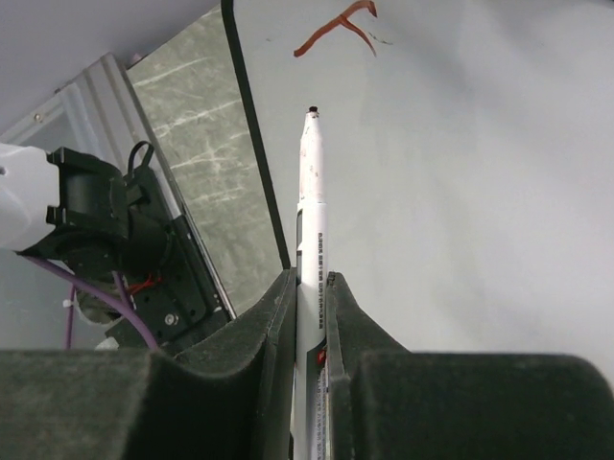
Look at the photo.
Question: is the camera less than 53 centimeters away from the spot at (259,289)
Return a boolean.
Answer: true

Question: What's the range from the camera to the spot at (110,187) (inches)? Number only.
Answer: 13.7

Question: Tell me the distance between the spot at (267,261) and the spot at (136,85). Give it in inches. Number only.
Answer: 12.1

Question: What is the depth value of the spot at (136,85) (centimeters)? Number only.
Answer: 54.1

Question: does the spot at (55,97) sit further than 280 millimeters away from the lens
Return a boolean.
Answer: true

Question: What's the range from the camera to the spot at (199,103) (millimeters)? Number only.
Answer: 498

